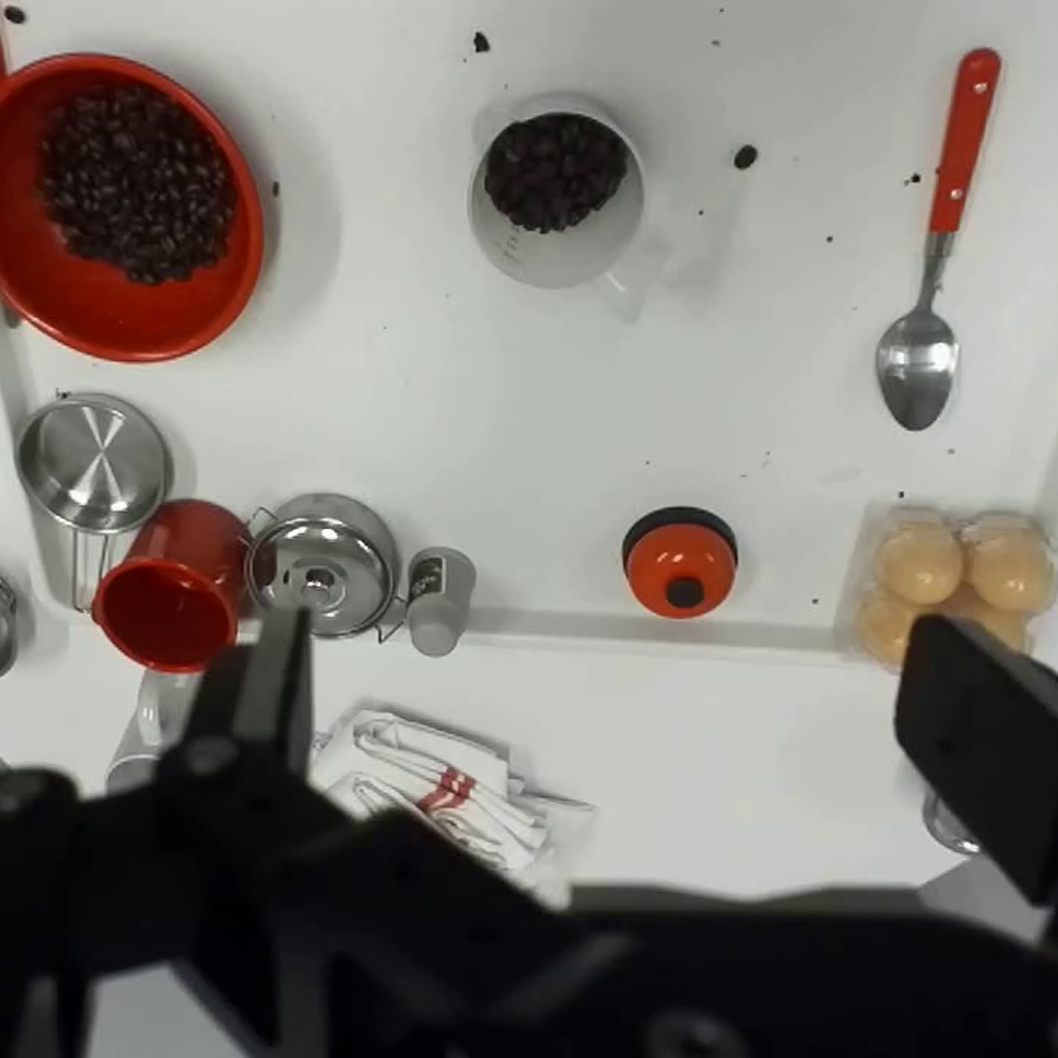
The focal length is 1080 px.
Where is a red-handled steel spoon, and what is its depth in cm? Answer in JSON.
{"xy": [917, 354], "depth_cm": 59.4}
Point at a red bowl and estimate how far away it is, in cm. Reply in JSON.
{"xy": [127, 321], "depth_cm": 66.1}
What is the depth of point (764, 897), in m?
0.874
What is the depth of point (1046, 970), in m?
0.079
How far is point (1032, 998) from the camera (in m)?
0.076
